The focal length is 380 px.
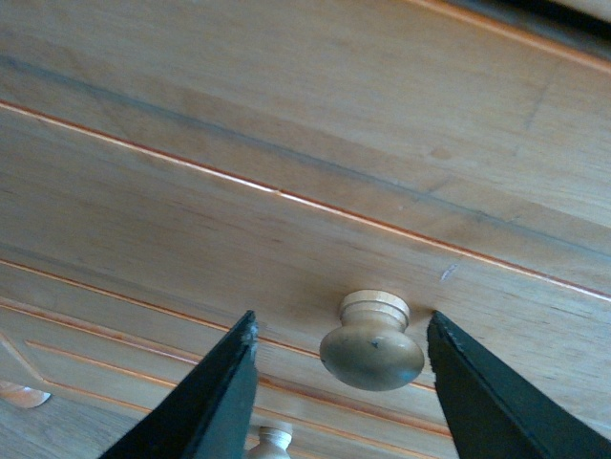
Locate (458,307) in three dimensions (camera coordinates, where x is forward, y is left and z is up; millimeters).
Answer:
(92, -37, -18)

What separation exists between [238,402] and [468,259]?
60 millimetres

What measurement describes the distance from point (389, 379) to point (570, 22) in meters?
0.07

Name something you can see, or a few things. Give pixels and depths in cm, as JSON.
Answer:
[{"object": "knob", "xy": [372, 349], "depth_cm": 8.5}]

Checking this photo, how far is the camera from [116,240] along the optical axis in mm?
101

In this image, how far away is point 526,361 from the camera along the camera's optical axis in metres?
0.10

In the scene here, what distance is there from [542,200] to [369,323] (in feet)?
0.14

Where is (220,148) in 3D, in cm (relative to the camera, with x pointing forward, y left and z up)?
(7.2, 1.6, 1.6)

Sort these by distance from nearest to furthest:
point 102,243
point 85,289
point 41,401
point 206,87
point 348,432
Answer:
point 206,87
point 102,243
point 85,289
point 348,432
point 41,401

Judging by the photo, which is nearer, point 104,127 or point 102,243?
point 104,127

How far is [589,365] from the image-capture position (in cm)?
10.0

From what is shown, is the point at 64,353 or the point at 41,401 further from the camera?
the point at 41,401

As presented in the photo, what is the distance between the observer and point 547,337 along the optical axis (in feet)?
0.31

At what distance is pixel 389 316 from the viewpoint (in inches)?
3.55

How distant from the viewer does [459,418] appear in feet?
0.29

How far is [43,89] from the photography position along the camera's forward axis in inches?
2.74

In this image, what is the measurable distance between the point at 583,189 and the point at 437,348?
0.05 m

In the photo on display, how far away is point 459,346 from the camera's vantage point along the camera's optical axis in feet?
0.28
